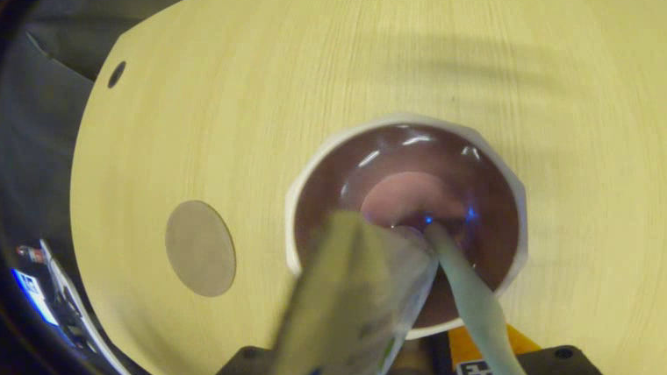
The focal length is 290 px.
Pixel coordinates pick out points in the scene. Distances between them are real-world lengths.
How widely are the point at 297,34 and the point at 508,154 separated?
0.223m

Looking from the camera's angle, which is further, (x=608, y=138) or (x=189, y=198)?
(x=189, y=198)

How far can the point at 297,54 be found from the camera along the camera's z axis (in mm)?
229

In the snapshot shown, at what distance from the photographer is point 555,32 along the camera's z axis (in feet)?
0.504

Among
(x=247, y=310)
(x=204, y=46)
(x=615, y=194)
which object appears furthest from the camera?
(x=204, y=46)

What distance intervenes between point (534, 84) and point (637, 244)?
0.570 ft

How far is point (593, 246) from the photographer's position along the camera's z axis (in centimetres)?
13.4

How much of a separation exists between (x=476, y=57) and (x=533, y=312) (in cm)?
22.7

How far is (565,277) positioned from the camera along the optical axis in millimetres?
140

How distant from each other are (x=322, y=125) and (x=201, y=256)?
17.1cm

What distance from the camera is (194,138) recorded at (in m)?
0.253

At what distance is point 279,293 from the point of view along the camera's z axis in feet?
0.679

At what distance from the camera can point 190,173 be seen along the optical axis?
249 millimetres

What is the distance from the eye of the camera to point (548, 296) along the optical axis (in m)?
0.143

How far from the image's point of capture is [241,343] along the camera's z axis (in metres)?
0.216

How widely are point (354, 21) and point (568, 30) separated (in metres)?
0.203

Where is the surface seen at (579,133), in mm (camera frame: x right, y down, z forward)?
(177, -44, 145)

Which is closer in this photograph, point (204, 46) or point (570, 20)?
point (570, 20)

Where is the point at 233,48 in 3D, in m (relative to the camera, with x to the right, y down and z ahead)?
(-0.117, -0.161, 0.257)

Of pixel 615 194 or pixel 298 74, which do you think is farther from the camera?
pixel 298 74

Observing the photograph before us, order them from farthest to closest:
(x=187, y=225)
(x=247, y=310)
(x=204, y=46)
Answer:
(x=204, y=46), (x=187, y=225), (x=247, y=310)

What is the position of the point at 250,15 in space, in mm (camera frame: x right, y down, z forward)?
(-112, -217, 261)

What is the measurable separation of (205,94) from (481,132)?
0.261m
